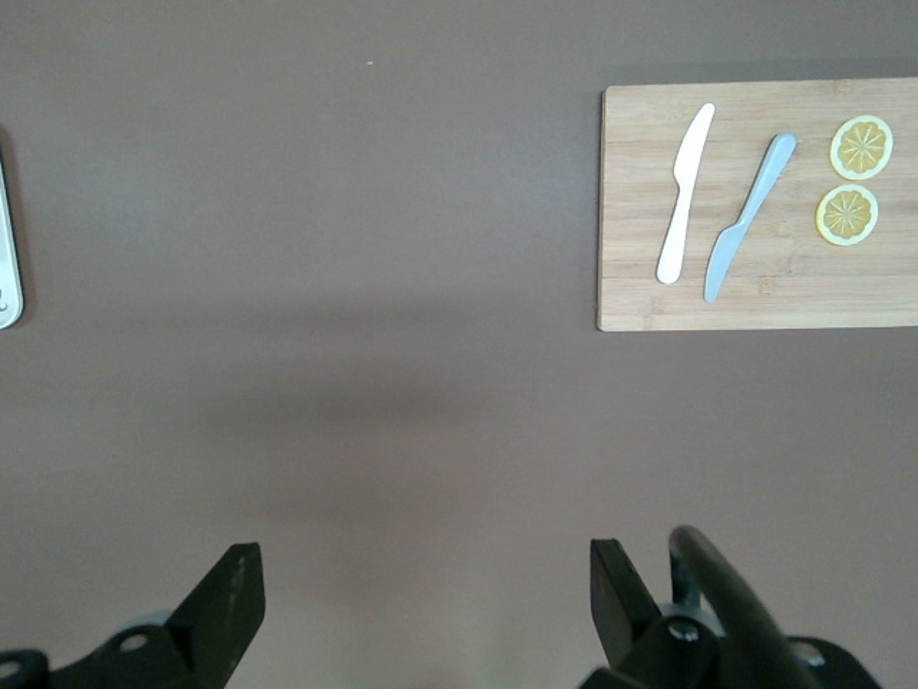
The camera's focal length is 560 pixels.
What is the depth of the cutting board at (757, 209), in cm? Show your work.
True size ≈ 23.7 cm
Edge pixels: (756, 82), (759, 328)
Size in pixels = √((759 - 756)² + (328 - 82)²) = 246 px
Depth = focal length × true size / size in pixels = 560 × 23.7 / 246 = 54.0 cm
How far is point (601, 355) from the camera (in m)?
0.584
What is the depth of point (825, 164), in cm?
53.4
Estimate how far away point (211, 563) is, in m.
0.641
